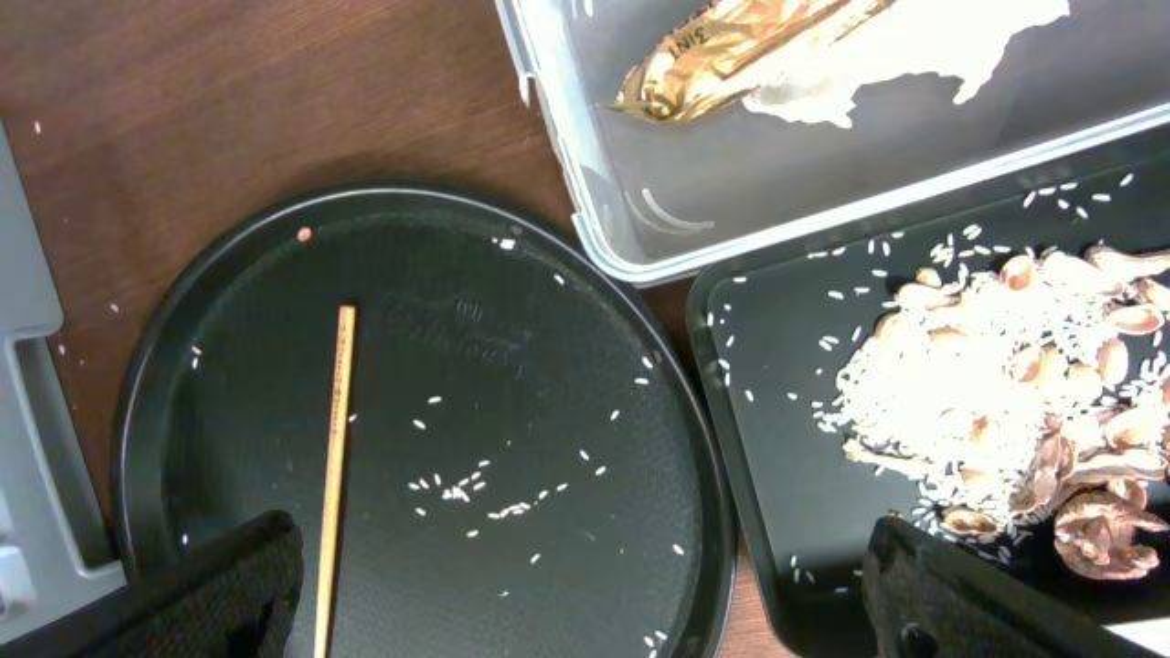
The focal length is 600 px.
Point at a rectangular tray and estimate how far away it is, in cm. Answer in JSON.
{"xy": [757, 181], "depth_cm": 28.5}
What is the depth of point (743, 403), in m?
0.293
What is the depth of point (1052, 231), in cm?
26.2
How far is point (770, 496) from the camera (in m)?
0.294
